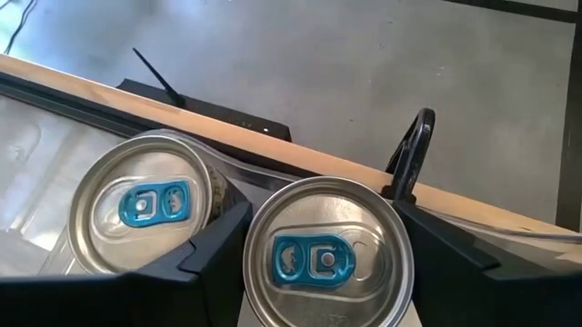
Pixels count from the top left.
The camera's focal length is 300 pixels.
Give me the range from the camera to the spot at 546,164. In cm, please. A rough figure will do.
Maybe 107cm.

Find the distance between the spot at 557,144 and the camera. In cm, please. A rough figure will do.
Somewhere near 109cm.

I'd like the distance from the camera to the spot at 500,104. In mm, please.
It's roughly 1155mm from the lens.

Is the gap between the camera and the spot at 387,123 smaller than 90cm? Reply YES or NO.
NO.

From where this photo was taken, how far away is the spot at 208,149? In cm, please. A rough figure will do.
25cm.

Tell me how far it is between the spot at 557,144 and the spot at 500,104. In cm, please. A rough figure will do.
Around 25cm, point to point.

